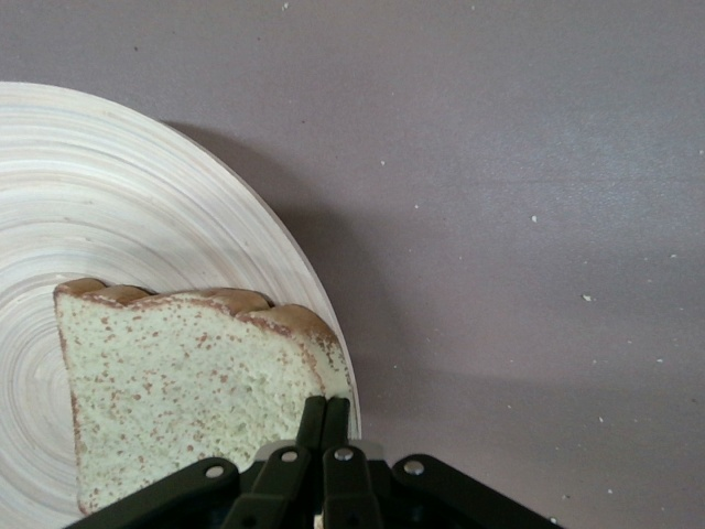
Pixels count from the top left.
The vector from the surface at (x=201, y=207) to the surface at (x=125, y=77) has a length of 9.4 centimetres.
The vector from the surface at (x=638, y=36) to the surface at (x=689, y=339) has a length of 14.1 centimetres.
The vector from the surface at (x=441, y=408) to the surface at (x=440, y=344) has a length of 3.4 centimetres.
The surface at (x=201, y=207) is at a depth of 17.6 centimetres.
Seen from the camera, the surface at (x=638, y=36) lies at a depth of 18.6 centimetres.
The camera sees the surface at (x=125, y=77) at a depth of 21.2 centimetres.
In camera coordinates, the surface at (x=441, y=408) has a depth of 21.7 centimetres.
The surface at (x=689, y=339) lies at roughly 20.0 centimetres from the camera.
